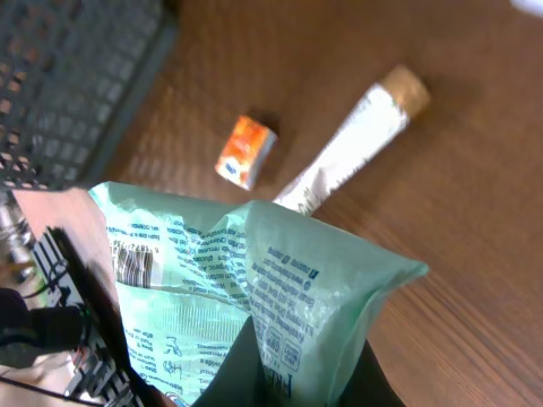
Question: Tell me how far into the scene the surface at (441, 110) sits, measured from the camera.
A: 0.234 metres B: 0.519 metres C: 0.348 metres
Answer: C

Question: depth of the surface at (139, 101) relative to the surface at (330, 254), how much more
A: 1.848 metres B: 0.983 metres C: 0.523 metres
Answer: C

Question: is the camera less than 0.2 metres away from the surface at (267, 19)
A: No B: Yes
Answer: A

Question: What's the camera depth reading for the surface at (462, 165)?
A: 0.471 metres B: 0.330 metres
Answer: B

